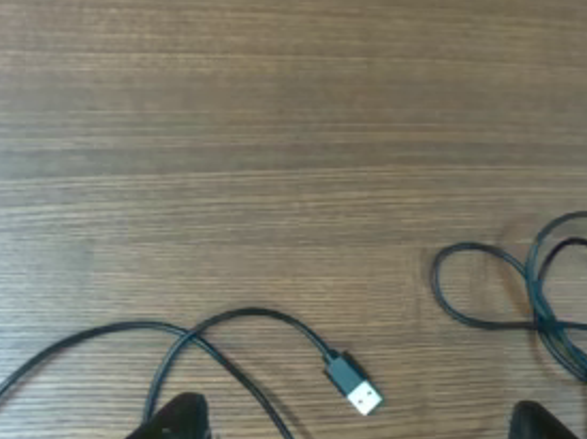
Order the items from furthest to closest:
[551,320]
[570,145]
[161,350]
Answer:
[570,145]
[551,320]
[161,350]

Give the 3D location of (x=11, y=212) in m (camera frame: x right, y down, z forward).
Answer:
(-0.132, -0.004, 0.342)

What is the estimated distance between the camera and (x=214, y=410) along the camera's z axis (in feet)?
1.08

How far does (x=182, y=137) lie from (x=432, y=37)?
156 mm

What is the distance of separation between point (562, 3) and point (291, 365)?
279 mm

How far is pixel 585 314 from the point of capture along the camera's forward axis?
36.5cm

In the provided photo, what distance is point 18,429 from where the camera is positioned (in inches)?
12.54

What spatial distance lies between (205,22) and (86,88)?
0.07 meters

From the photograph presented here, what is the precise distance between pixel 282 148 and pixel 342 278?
0.247 feet

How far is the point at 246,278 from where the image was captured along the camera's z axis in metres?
0.35

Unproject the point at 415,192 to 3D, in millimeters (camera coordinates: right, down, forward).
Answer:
(66, -15, 370)

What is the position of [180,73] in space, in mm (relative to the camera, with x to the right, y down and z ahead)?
(-59, -78, 371)

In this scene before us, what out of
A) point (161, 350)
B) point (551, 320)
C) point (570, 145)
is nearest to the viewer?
point (161, 350)

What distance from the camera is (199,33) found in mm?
379

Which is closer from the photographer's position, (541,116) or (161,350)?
(161,350)

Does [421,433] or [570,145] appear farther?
[570,145]

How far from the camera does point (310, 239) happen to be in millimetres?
356

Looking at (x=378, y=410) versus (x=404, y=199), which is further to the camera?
(x=404, y=199)

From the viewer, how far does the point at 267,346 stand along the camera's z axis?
1.117 ft

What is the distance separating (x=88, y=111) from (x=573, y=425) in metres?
0.29

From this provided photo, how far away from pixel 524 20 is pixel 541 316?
18.2 centimetres

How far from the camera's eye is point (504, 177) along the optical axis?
0.38m

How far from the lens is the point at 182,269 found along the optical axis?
345 millimetres
